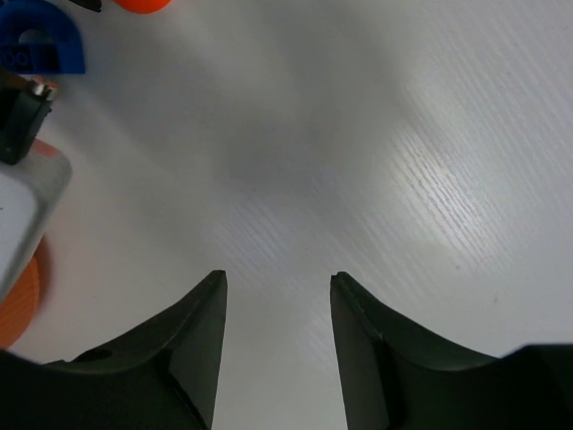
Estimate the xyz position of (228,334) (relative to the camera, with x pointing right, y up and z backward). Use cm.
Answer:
(-4.0, -8.2, -27.0)

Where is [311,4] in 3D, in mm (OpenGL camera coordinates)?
(13, 106, -200)

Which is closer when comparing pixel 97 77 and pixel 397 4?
pixel 397 4

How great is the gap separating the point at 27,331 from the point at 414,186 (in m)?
0.303

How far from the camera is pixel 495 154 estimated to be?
20.7 cm

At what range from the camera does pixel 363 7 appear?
0.645 ft

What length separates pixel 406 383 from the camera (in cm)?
6.1

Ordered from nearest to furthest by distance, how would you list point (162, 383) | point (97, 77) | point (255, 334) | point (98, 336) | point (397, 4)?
point (162, 383), point (397, 4), point (97, 77), point (255, 334), point (98, 336)

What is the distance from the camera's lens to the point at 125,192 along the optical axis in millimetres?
249

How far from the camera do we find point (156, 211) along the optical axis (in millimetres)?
250

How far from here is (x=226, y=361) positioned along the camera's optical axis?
0.277m

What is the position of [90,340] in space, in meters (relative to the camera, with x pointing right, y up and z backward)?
(-0.147, -0.094, -0.292)

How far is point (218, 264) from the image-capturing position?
0.835 feet

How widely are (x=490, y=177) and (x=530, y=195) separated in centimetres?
2.4

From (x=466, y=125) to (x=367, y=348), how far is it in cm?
15.9

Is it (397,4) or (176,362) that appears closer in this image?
(176,362)

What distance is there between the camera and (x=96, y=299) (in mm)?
280

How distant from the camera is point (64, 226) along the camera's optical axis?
10.41 inches

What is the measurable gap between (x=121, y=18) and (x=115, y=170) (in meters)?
0.087

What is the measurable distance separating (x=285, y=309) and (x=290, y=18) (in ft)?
0.561

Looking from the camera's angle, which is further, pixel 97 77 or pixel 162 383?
pixel 97 77

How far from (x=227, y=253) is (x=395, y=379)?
192 mm

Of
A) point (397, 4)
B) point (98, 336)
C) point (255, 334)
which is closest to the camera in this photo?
point (397, 4)
